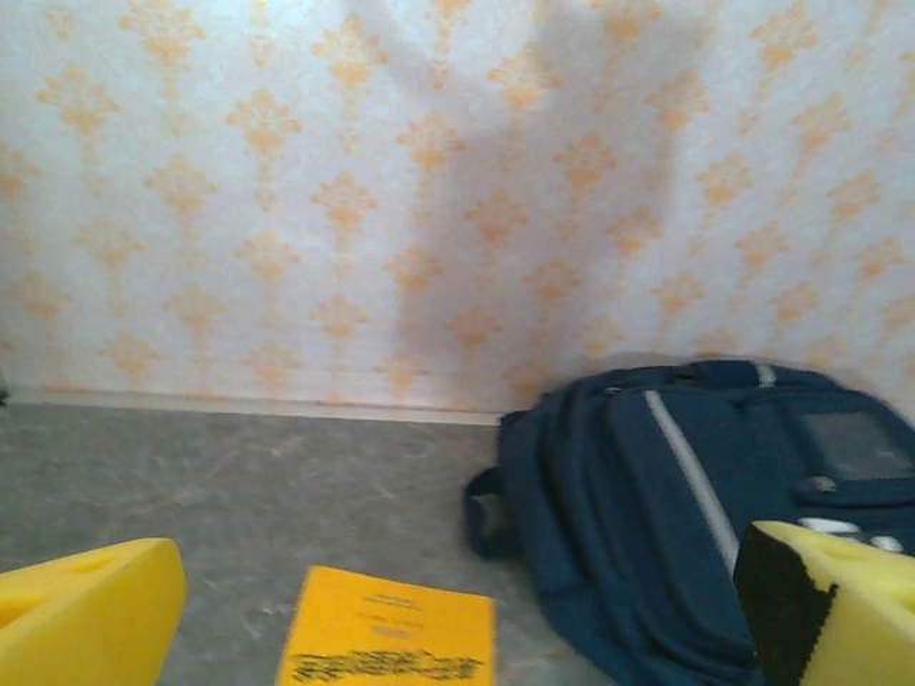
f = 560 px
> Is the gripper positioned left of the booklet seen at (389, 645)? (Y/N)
N
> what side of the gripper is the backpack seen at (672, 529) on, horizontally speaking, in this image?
right
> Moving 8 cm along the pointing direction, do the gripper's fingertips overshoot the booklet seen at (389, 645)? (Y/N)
N
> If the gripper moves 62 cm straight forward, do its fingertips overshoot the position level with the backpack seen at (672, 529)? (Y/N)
Y
